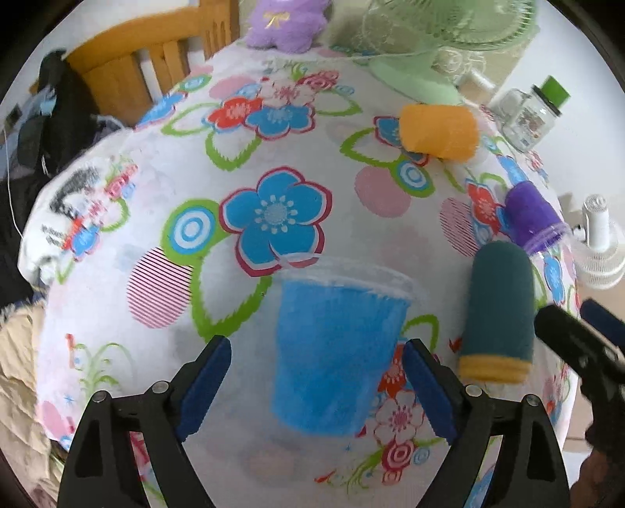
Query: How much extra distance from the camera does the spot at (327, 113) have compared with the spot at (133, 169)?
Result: 5.0 centimetres
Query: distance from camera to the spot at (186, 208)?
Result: 17.1 centimetres
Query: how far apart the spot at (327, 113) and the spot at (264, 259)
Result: 18.6 centimetres
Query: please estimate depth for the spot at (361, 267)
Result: 17.4 centimetres
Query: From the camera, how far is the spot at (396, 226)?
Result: 18.9 centimetres
